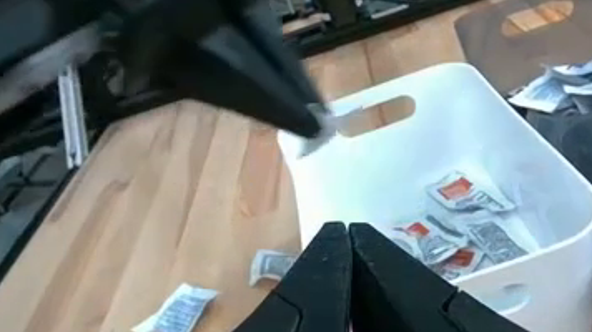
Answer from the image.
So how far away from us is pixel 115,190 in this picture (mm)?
Roughly 581 mm.

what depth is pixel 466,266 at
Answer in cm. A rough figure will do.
Approximately 30 cm.

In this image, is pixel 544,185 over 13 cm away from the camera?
Yes

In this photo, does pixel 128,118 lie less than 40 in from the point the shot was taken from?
Yes

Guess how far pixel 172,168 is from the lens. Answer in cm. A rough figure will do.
Somewhere near 58 cm.

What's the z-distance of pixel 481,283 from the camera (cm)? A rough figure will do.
Roughly 21 cm from the viewpoint.

